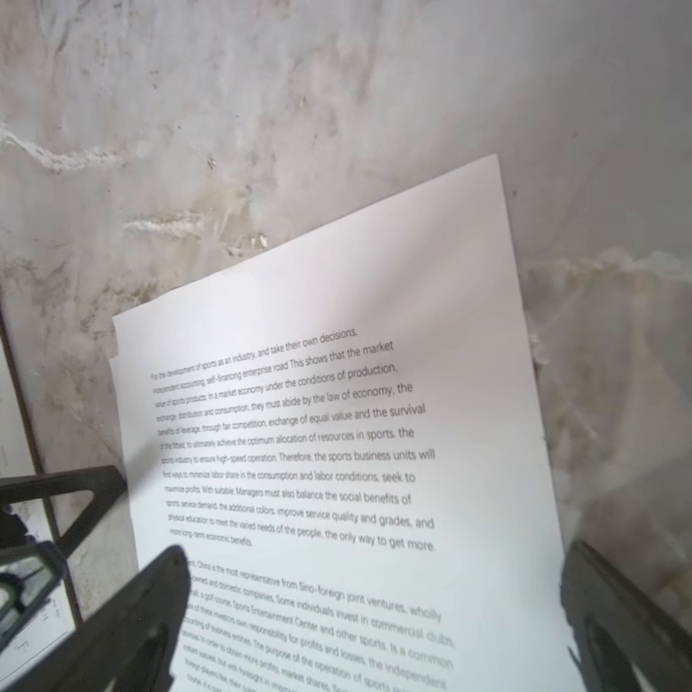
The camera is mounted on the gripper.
<question>In the wrist view, how should the gripper be shifted to sit in line with the printed page @ 329,402?</question>
<answer>left by 0.6 inches, up by 0.4 inches</answer>
<question>Suppose you drive the end effector forward by 5 inches. Would you still come up short of the printed page @ 329,402?
[A] No [B] Yes</question>
<answer>A</answer>
